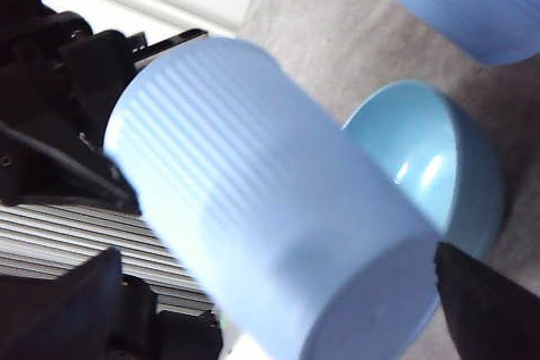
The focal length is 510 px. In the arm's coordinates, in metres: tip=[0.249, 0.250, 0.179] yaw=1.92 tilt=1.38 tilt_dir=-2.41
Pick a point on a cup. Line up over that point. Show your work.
Cup: at (260, 210)
Spot straight below the gripper: right of the image
Gap right in the image ≈ -0.011 m
Gap up in the image ≈ 0.022 m
Image right, in the arm's axes = (cos(yaw), sin(yaw)) = (cos(1.92), sin(1.92)) = (-0.342, 0.940)
Image up, in the arm's axes = (-sin(yaw), cos(yaw)) = (-0.940, -0.342)
Move = gap right × image right + gap up × image up = -0.011 × (-0.342, 0.940) + 0.022 × (-0.940, -0.342) = (-0.017, -0.018) m
Goal = tip + move = (0.249, 0.250) + (-0.017, -0.018) = (0.232, 0.232) m
Length of the move = √((-0.017)² + (-0.018)²) = 0.025 m
Already lined up (within 0.02 m)? 0.025 ≥ 0.02, so no
